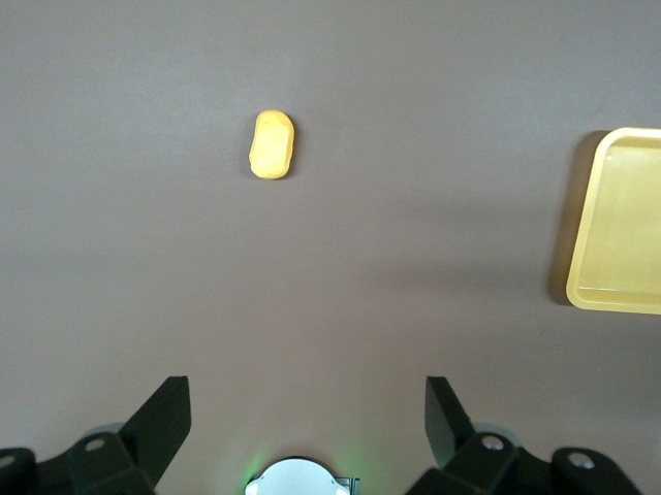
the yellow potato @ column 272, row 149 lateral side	left
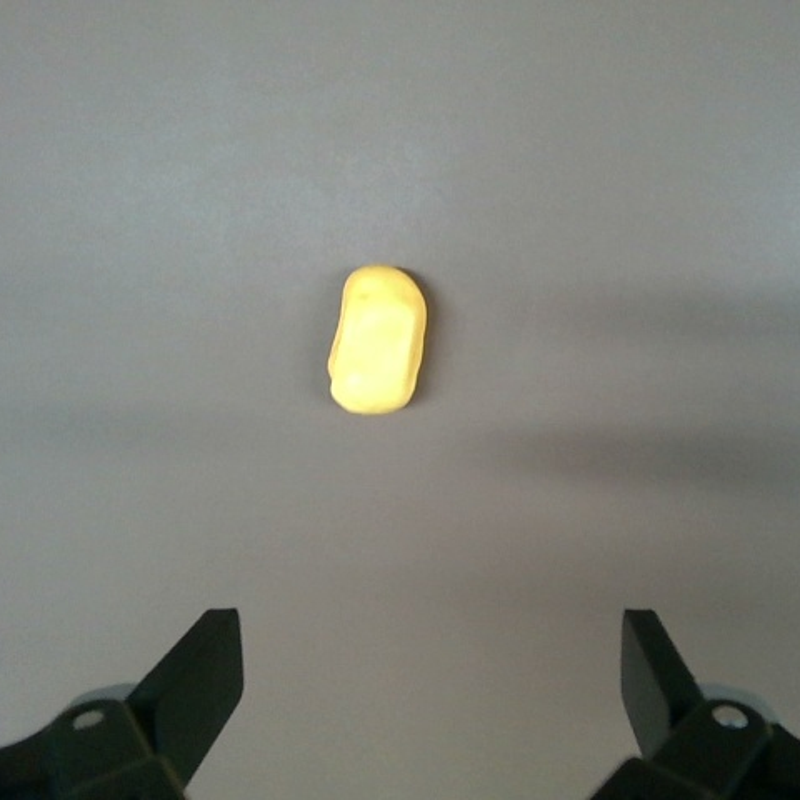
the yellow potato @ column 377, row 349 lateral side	left
